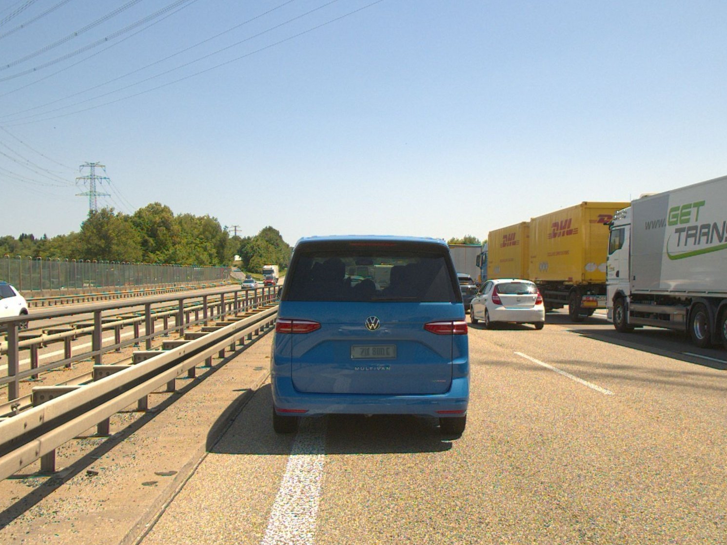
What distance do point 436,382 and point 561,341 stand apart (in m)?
12.9

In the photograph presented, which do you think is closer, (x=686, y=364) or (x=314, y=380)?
(x=314, y=380)

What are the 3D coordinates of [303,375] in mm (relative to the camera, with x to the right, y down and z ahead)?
(-537, 875, 7014)

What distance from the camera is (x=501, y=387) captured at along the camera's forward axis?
36.1ft

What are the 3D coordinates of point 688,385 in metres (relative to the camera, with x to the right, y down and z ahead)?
(4.67, 1.55, 11.33)

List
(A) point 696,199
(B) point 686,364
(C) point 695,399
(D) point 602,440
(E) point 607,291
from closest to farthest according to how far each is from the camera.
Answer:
(D) point 602,440
(C) point 695,399
(B) point 686,364
(A) point 696,199
(E) point 607,291

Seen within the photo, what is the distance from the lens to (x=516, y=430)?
791 centimetres

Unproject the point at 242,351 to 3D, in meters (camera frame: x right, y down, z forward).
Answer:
(-2.31, 1.43, 14.97)

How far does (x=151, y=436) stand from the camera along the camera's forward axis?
278 inches

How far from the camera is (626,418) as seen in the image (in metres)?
8.68

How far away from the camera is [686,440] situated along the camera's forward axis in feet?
24.7

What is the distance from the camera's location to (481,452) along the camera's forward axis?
23.0 ft

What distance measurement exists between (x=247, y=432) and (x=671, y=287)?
1495 centimetres

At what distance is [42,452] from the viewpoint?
14.7 feet

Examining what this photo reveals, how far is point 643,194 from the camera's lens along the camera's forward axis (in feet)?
74.5

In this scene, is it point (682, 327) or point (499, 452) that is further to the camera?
point (682, 327)

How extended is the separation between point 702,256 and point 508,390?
31.0ft

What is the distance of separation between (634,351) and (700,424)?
8708 mm

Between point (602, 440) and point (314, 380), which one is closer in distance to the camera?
point (314, 380)

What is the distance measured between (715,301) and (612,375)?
6.52 metres

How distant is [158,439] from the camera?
22.8 ft

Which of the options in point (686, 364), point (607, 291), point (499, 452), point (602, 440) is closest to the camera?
point (499, 452)

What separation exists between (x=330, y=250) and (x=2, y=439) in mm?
3695
